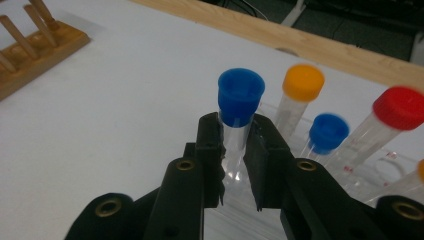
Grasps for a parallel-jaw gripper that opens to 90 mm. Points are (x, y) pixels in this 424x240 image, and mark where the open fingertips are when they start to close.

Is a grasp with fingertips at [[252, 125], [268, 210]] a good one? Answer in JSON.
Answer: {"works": false, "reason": "misses"}

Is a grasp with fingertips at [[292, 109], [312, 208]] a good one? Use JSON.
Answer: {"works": false, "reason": "finger_hits_object"}

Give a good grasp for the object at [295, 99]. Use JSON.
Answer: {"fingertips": [[259, 97], [322, 124]]}

